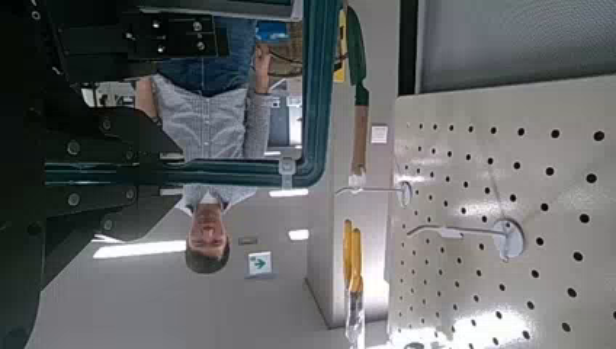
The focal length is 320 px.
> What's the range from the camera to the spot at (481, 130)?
30.5 centimeters from the camera.
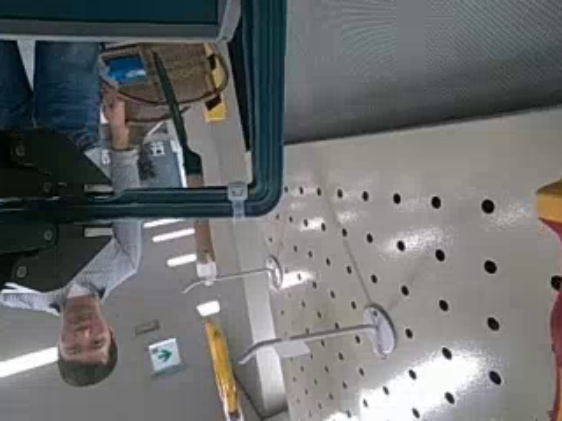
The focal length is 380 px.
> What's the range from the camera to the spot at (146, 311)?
331.6 centimeters from the camera.
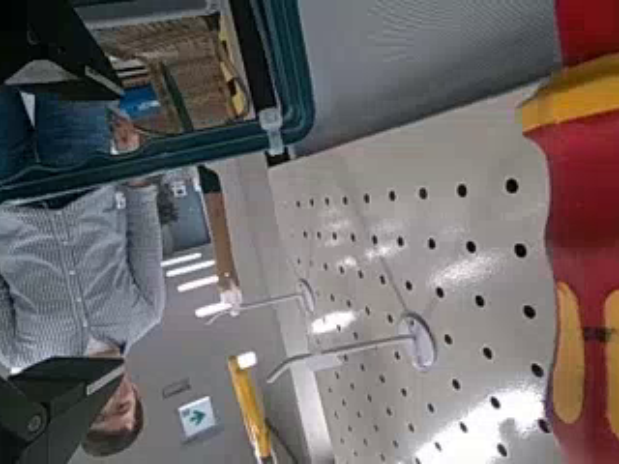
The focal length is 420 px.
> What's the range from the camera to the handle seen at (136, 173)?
15.4 centimeters from the camera.
